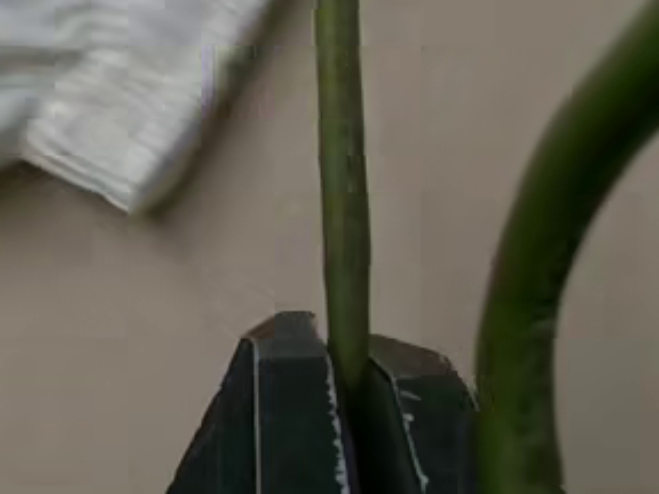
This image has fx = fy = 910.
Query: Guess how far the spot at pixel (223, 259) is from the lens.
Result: 174 millimeters
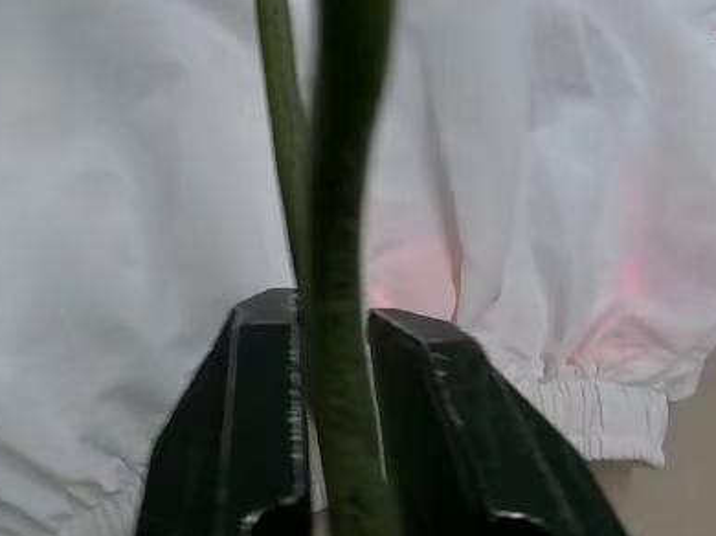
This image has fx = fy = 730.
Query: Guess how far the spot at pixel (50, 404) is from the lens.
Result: 174 millimeters
